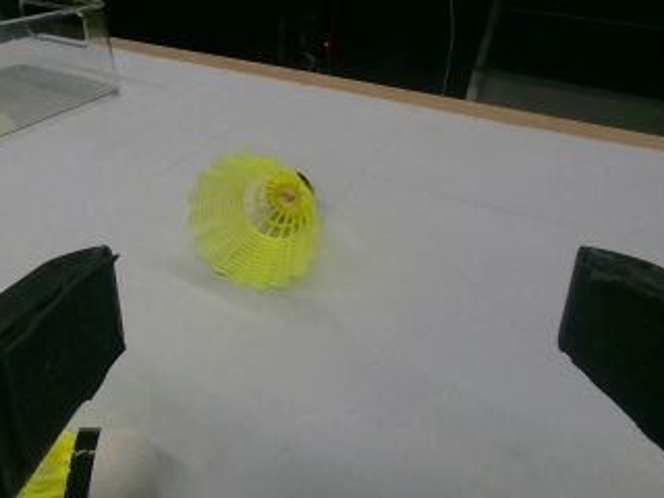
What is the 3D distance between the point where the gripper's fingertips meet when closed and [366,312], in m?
0.109

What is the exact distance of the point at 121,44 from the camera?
0.525 m

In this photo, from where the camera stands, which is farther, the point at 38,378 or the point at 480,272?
the point at 480,272

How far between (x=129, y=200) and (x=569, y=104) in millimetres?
1464

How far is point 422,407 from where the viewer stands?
0.591 feet

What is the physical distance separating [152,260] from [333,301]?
0.098 metres

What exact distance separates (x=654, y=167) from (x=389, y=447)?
33.7 cm

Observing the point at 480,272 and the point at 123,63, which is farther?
the point at 123,63

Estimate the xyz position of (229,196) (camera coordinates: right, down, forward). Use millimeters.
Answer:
(-52, -27, 226)

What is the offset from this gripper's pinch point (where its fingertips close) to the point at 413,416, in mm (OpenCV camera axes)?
(30, 58, 64)

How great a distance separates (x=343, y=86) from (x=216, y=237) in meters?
0.311

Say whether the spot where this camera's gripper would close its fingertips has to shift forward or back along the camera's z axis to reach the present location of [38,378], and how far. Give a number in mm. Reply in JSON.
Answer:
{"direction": "back", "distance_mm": 52}

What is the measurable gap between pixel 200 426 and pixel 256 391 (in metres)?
0.025

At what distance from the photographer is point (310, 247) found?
0.745 feet

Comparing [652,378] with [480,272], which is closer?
[652,378]

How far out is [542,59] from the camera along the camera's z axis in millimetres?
1358

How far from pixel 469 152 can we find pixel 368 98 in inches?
5.03

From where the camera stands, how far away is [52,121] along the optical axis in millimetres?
350

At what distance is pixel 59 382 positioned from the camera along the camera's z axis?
66 mm

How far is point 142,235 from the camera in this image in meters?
0.248

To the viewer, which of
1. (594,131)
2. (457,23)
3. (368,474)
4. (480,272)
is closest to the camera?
(368,474)

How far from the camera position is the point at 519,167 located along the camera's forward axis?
1.147 feet

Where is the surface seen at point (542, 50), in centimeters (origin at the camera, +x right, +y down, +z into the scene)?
(60.9, -57.7, 134.5)

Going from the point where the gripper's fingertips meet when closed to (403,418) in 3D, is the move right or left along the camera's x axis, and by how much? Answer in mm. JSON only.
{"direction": "right", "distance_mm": 26}

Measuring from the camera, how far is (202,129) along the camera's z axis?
35.8 cm

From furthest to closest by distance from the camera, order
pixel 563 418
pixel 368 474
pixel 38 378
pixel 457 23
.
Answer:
pixel 457 23 → pixel 563 418 → pixel 368 474 → pixel 38 378

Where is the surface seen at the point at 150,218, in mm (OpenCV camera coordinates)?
(-108, -18, 260)
